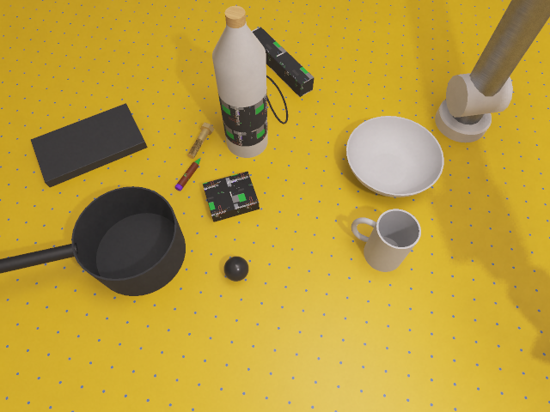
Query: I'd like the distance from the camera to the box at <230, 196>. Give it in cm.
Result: 79.0 cm.
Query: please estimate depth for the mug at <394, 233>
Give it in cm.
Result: 75.3 cm.
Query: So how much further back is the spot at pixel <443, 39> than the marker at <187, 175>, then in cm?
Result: 20.4 cm.
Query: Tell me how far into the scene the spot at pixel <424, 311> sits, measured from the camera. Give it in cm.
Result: 71.6 cm.
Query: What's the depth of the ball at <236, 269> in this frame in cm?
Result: 70.7 cm.
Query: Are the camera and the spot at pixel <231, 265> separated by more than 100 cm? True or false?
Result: False.
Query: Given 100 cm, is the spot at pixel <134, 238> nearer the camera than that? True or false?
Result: True.
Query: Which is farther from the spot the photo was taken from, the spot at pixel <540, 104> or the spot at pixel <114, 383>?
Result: The spot at pixel <540, 104>.
